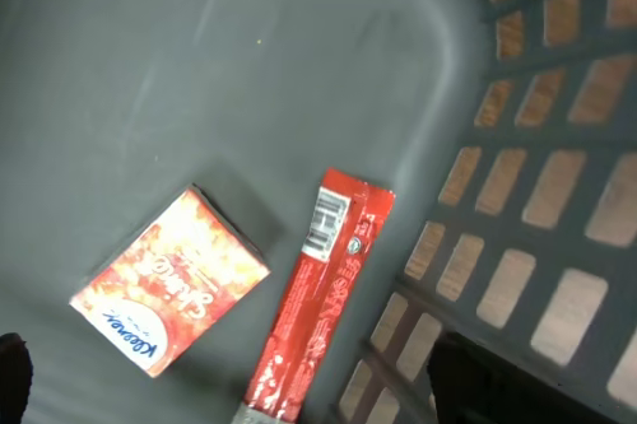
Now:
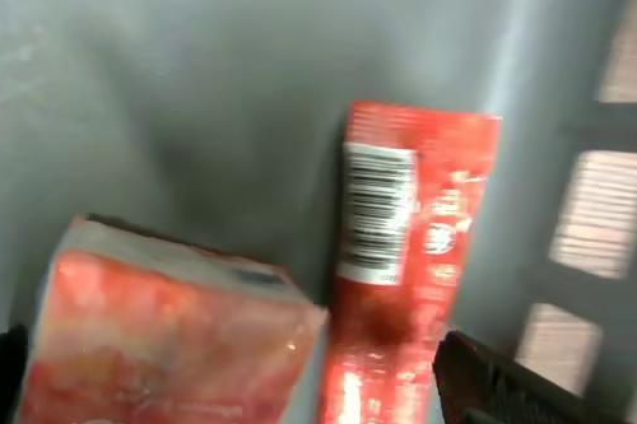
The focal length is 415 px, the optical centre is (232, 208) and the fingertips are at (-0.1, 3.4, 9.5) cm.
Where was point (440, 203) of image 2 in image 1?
[357, 227]
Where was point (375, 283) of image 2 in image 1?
[315, 257]
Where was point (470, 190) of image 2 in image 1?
[374, 225]
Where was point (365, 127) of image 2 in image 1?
[329, 183]
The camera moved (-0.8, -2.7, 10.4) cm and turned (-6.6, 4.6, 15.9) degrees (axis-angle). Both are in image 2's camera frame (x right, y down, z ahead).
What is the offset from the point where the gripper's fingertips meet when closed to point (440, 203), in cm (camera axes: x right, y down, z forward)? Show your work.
Match in image 1: (357, 227)
Lens distortion: small
Corrected for the turn = (357, 227) rotated by (6.6, -4.6, -15.9) degrees = (316, 150)
Parallax in x = 316 − 440 = -124 px
Pixels from centre = 316 − 232 = 84 px
Depth = (focal length × move right − pixels from centre × move ahead) ÷ parallax = (415 × (-0.8) − 84 × 10.4) ÷ (-124) = (-332 − 873.6) ÷ (-124) = -1205.6 ÷ (-124) = 9.7 cm
Right of the camera = (x − centre x) × depth ÷ focal length = (440 − 232) × 9.7 ÷ 415 = 4.9 cm
Down from the camera = (y − centre y) × depth ÷ focal length = (203 − 208) × 9.7 ÷ 415 = -0.1 cm
Offset = (right, down, depth) − fingertips = (4.9, -0.1, 9.7) − (-0.1, 3.4, 9.5) = (5.0, -3.5, 0.2) cm
Is that point where the fingertips would close? no
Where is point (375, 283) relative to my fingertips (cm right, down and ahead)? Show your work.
Match in image 1: (315, 257)
Lens distortion: small
Corrected for the turn = (315, 257) rotated by (6.6, -4.6, -15.9) degrees = (284, 190)
Parallax in y = 190 − 283 = -93 px
Pixels from centre = 190 − 208 = -18 px
Depth = (focal length × move down − pixels from centre × move ahead) ÷ parallax = (415 × (-2.7) − (-18) × 10.4) ÷ (-93) = (-1120.5 − (-187.2)) ÷ (-93) = -933.3 ÷ (-93) = 10.0 cm
Right of the camera = (x − centre x) × depth ÷ focal length = (375 − 232) × 10.0 ÷ 415 = 3.4 cm
Down from the camera = (y − centre y) × depth ÷ focal length = (283 − 208) × 10.0 ÷ 415 = 1.8 cm
Offset = (right, down, depth) − fingertips = (3.4, 1.8, 10.0) − (-0.1, 3.4, 9.5) = (3.5, -1.6, 0.5) cm
Is that point where the fingertips would close? maybe
